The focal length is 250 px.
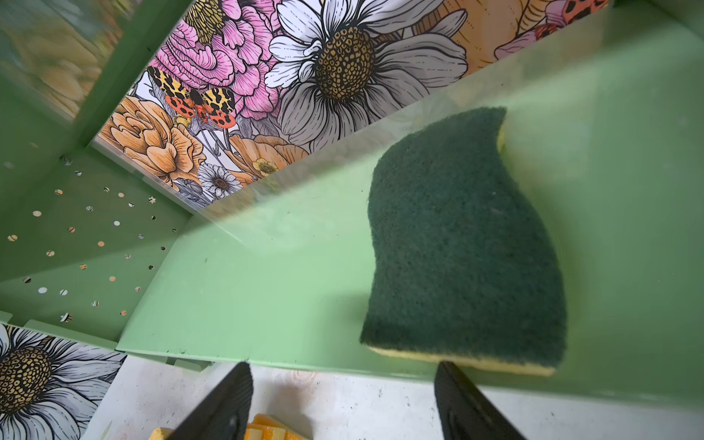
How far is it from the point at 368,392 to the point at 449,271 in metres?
0.193

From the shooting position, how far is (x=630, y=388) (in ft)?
0.239

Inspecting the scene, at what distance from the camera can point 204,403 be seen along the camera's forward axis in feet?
0.225

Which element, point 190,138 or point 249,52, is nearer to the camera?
point 249,52

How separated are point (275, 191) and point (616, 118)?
0.253 meters

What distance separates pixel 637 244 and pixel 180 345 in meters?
0.291

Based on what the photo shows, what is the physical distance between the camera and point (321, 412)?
0.242m

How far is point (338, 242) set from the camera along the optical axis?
0.171 meters

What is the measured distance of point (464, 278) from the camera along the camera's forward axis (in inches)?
3.43

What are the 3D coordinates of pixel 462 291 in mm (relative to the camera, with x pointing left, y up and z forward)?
(-37, -23, 85)

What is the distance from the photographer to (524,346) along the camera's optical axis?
72 millimetres

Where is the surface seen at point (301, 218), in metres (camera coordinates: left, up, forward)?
(0.044, 0.001, 0.215)

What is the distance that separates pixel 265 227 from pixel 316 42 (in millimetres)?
273

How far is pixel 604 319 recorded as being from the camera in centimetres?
8.3

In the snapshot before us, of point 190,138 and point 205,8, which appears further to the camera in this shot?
point 190,138

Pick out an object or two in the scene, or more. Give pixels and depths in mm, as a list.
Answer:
- wavy dark-green sponge (465, 243): 93 mm

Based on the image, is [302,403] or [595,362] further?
[302,403]

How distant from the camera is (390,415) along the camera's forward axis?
21.0 cm
